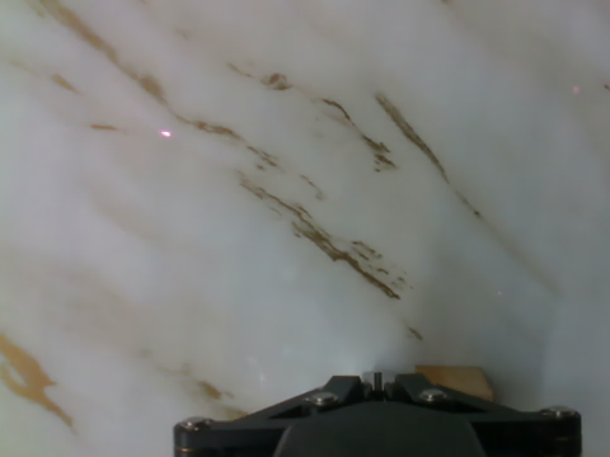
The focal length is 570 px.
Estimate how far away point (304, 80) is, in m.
0.25
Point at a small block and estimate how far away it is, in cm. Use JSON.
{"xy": [459, 378], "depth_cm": 25.4}
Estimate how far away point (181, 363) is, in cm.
25.7
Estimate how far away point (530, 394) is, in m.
0.27
